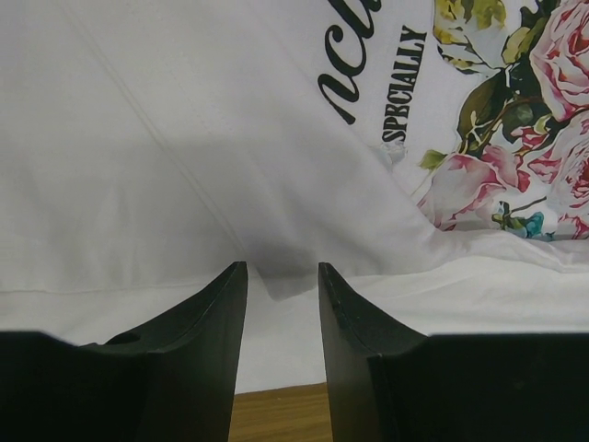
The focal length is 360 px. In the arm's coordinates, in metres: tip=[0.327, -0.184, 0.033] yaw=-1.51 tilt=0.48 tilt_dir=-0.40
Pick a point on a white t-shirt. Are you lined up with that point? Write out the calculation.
White t-shirt: at (185, 137)
Spot straight below the gripper: (275, 253)
Gap right in the picture ~ -0.032 m
Gap up in the picture ~ 0.053 m
Picture right, in the arm's axes = (cos(yaw), sin(yaw)) = (cos(-1.51), sin(-1.51)) = (0.061, -0.998)
Picture up, in the arm's axes = (-sin(yaw), cos(yaw)) = (0.998, 0.061)
Move = gap right * picture right + gap up * picture up = -0.032 * (0.061, -0.998) + 0.053 * (0.998, 0.061) = (0.051, 0.035) m
New position = tip + move = (0.327, -0.184) + (0.051, 0.035) = (0.378, -0.149) m
Length of the move = sqrt(0.051**2 + 0.035**2) = 0.062 m
Lined up (within 0.02 m)? 0.062 >= 0.02, so no
